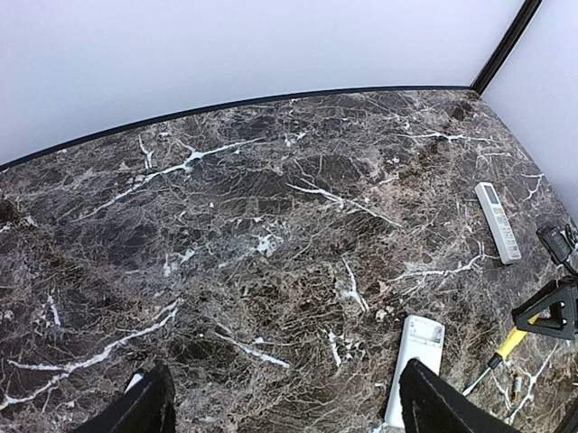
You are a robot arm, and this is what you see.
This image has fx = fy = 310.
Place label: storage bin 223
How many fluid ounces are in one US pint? 16 fluid ounces
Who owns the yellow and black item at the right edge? The photo can't tell me who owns it.
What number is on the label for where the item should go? Bin 223
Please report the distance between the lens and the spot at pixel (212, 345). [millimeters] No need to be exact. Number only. 295
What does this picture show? It shows a dark marble-patterned surface with pale veins against a plain light wall, with a few small objects on the right and dark gripper fingers at the bottom edge.
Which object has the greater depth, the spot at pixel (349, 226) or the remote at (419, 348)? spot at pixel (349, 226)
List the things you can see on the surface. Two white oblong objects, a yellow and black item, a small cylindrical object
